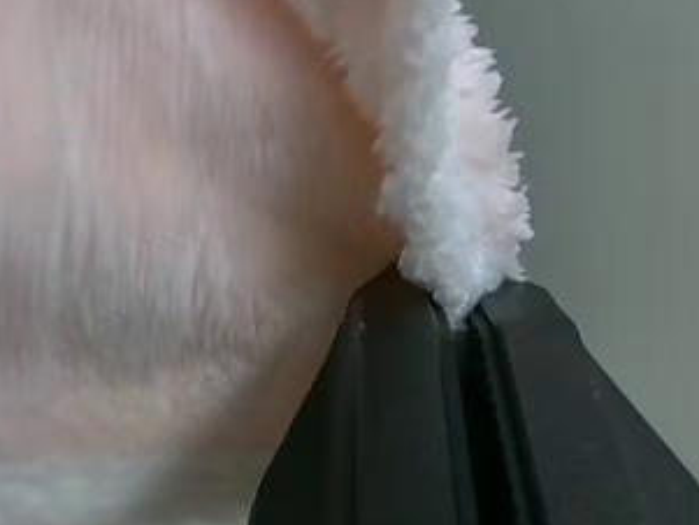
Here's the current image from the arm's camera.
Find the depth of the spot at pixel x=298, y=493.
2.7 in

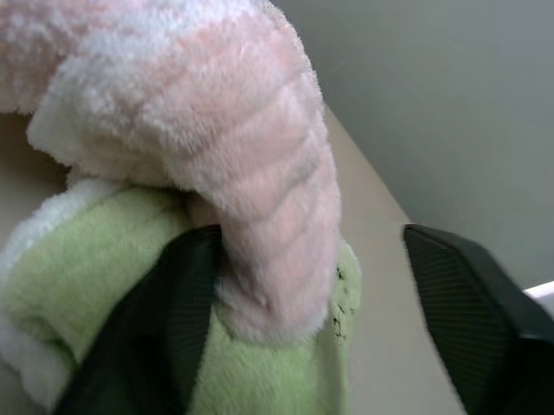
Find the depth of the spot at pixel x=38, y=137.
3.4 in

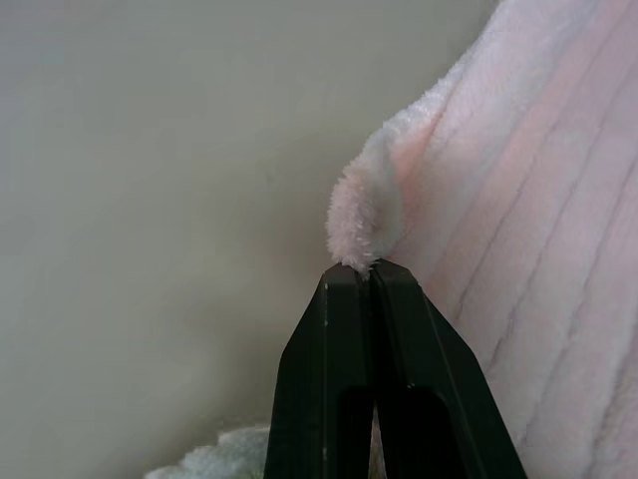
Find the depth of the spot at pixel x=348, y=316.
2.7 in

